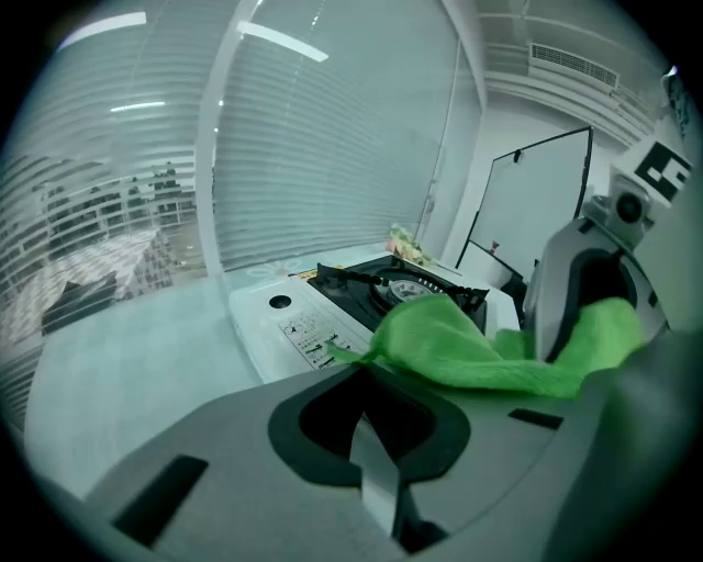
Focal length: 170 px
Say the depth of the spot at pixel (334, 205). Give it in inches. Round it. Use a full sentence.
Measured from the camera, the spot at pixel (334, 205) is 20 in away.
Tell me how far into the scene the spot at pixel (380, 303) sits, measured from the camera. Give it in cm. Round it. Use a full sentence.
The spot at pixel (380, 303) has a depth from the camera of 19 cm.
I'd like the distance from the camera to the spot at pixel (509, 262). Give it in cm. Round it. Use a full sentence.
The spot at pixel (509, 262) has a depth from the camera of 93 cm.
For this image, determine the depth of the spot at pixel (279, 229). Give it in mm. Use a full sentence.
From the viewpoint of this photo, the spot at pixel (279, 229) is 415 mm away.
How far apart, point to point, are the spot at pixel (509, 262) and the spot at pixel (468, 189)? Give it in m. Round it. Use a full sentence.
The spot at pixel (509, 262) and the spot at pixel (468, 189) are 1.13 m apart.
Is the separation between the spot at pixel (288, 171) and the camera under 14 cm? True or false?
false
